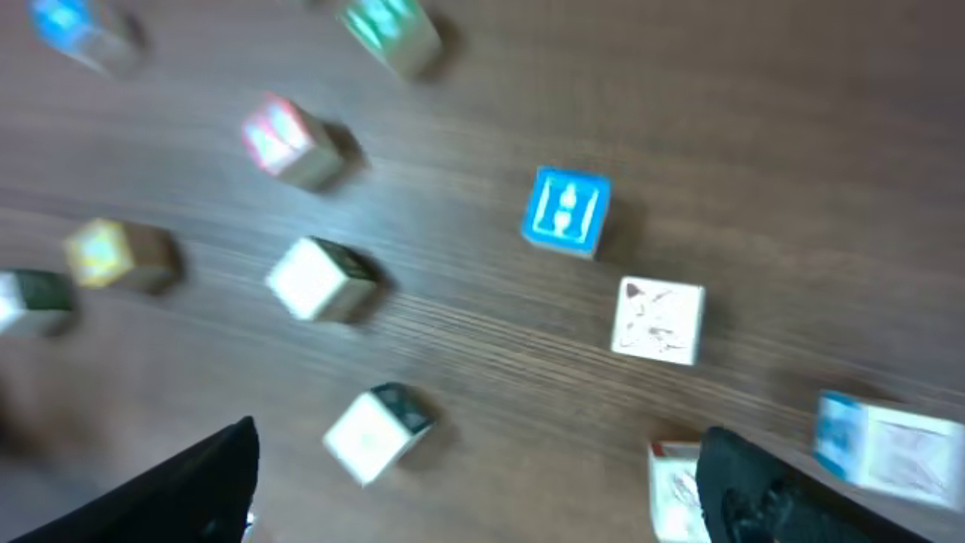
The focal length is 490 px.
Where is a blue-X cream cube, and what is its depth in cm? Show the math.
Pixel: (567, 208)
Edges: (557, 249), (576, 172)
Span in the image = sqrt((576 - 557)^2 + (249 - 172)^2) = 79 px
Physical span ≈ 3.3 cm
Distance = focal length * physical span / span in the image = 490 * 3.3 / 79 = 20.5 cm
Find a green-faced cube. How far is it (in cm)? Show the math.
Pixel: (35, 291)
Edges: (36, 270), (36, 335)
Span in the image = 335 - 270 = 65 px
Physical span ≈ 4.1 cm
Distance = focal length * physical span / span in the image = 490 * 4.1 / 65 = 30.9 cm
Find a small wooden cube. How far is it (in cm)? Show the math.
Pixel: (293, 150)
Edges: (268, 172), (315, 119)
Span in the image = sqrt((315 - 268)^2 + (172 - 119)^2) = 71 px
Physical span ≈ 3.6 cm
Distance = focal length * physical span / span in the image = 490 * 3.6 / 71 = 24.8 cm
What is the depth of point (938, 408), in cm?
18.8
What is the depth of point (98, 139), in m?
0.309
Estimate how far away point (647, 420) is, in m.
0.214
